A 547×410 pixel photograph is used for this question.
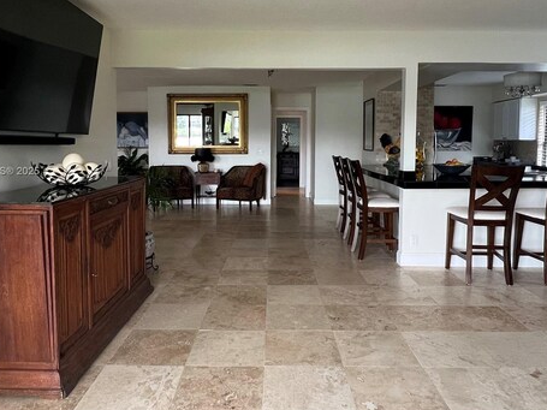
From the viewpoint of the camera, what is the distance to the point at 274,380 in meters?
2.08

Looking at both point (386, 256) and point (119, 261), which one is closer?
point (119, 261)

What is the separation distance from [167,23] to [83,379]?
2.89 meters

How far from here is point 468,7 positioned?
9.97 ft

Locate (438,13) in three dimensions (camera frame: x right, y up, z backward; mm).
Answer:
(1381, 1607, -3191)

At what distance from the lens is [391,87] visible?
18.3 feet

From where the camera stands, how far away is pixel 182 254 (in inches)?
170

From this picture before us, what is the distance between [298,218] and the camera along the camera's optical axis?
6443mm

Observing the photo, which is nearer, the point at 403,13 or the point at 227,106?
the point at 403,13

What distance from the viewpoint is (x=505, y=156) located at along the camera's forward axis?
776 centimetres

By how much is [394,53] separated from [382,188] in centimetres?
198

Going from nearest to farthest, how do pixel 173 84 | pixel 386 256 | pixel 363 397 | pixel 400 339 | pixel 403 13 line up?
1. pixel 363 397
2. pixel 400 339
3. pixel 403 13
4. pixel 386 256
5. pixel 173 84

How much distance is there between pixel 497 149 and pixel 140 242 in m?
7.57

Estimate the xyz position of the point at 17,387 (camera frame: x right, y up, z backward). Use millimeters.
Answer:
(-1202, -849, -1918)

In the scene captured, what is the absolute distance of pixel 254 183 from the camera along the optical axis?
7.13 metres

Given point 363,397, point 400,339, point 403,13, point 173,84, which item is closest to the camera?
point 363,397

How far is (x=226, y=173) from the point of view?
7799 millimetres

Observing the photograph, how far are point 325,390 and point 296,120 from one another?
9.25 meters

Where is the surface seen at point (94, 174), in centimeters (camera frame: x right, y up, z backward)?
(-110, 19, -240)

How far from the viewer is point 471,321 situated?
2.77 metres

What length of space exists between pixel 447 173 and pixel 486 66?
1.22 m

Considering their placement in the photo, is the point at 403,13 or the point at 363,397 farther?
the point at 403,13

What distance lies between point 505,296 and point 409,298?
80cm
